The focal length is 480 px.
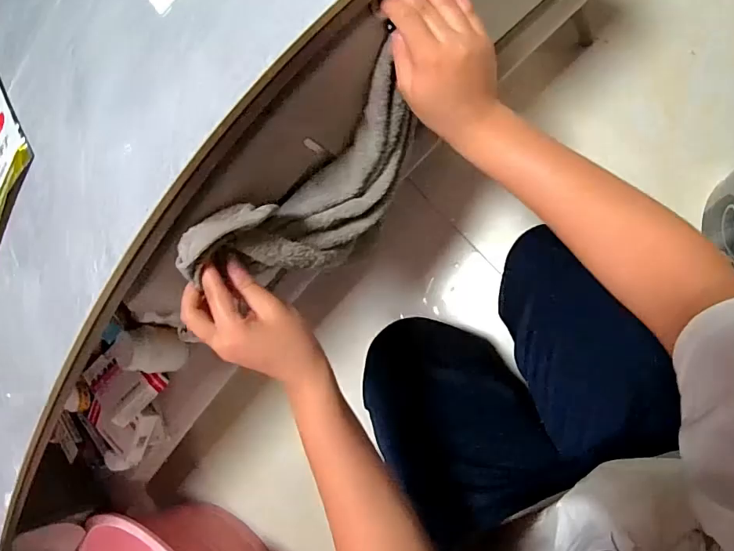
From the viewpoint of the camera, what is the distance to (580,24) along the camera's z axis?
2.104ft

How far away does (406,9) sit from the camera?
28.6 centimetres

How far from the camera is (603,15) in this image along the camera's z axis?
62.2 cm

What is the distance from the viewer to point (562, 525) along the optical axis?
0.824 ft

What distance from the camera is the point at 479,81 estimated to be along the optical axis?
31.0 cm

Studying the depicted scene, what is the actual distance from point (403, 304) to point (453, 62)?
43.8 cm

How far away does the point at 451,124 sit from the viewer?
0.34 meters

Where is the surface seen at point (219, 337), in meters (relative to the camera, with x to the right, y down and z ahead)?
(-0.110, 0.046, 0.342)

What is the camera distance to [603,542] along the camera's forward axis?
20.3 centimetres

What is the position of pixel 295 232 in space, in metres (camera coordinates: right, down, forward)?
(-0.062, -0.036, 0.410)

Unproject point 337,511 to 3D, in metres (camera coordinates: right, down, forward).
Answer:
(-0.032, 0.188, 0.354)

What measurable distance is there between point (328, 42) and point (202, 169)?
0.409 ft

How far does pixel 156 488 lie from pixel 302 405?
0.65 metres

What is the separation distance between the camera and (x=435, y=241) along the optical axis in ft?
2.31

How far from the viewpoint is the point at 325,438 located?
0.36m
